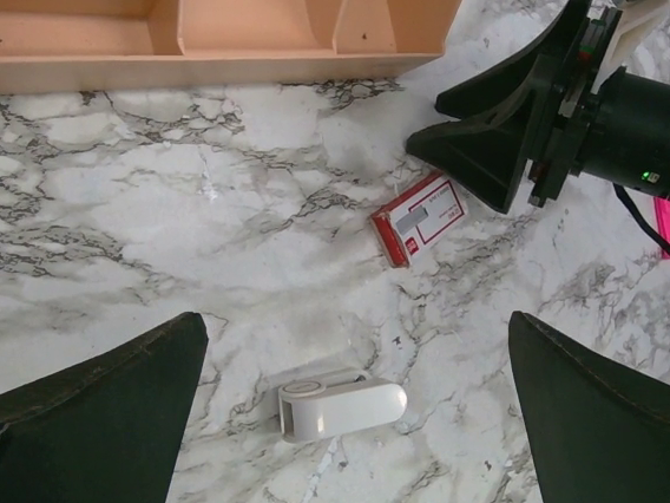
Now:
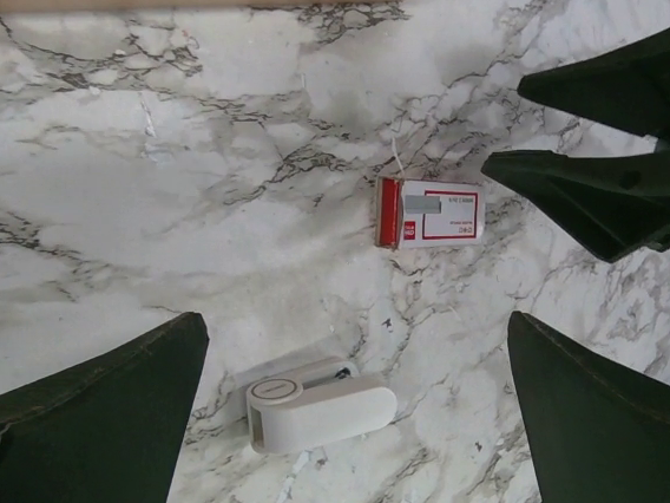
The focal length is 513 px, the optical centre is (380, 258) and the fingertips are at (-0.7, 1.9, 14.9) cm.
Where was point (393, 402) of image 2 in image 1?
[404, 401]
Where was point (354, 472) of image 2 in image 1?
[372, 478]
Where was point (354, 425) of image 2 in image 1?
[371, 418]
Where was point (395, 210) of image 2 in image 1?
[394, 235]
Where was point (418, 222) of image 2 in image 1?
[415, 236]
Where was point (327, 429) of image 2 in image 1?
[347, 420]
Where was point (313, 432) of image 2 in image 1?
[335, 422]
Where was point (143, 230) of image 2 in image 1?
[198, 251]
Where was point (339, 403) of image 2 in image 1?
[356, 396]
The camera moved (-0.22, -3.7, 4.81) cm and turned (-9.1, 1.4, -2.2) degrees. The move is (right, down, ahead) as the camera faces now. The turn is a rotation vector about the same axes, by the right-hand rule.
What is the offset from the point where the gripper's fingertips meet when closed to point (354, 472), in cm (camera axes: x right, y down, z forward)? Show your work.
Match in image 1: (372, 478)
Lens distortion: small
Corrected for the turn = (372, 478) rotated by (9.1, -1.4, 2.2) degrees = (354, 386)
Shift in y = 386 - 472 = -86 px
Pixels from centre = 386 - 258 = 128 px
Depth = (focal length × move down - pixels from centre × move ahead) / shift = (513 × (-3.7) - 128 × 4.81) / (-86) = (-1898.1 - 615.68) / (-86) = -2513.78 / (-86) = 29.2 cm
Right of the camera = (x - centre x) × depth / focal length = (354 - 380) × 29.2 / 513 = -1.5 cm
Down from the camera = (y - centre y) × depth / focal length = (472 - 258) × 29.2 / 513 = 12.2 cm
From the fingertips = (right, down, depth) - fingertips = (-1.5, 12.2, 29.2) - (-0.7, 1.9, 14.9) = (-0.8, 10.3, 14.3) cm
Between the fingers? no
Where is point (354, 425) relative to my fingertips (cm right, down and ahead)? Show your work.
Match in image 1: (371, 418)
Lens distortion: small
Corrected for the turn = (371, 418) rotated by (9.1, -1.4, 2.2) degrees = (355, 332)
Shift in y = 332 - 425 = -93 px
Pixels from centre = 332 - 258 = 74 px
Depth = (focal length × move down - pixels from centre × move ahead) / shift = (513 × (-3.7) - 74 × 4.81) / (-93) = (-1898.1 - 355.94) / (-93) = -2254.04 / (-93) = 24.2 cm
Right of the camera = (x - centre x) × depth / focal length = (354 - 380) × 24.2 / 513 = -1.2 cm
Down from the camera = (y - centre y) × depth / focal length = (425 - 258) × 24.2 / 513 = 7.9 cm
From the fingertips = (right, down, depth) - fingertips = (-1.2, 7.9, 24.2) - (-0.7, 1.9, 14.9) = (-0.5, 6.0, 9.3) cm
Between the fingers? no
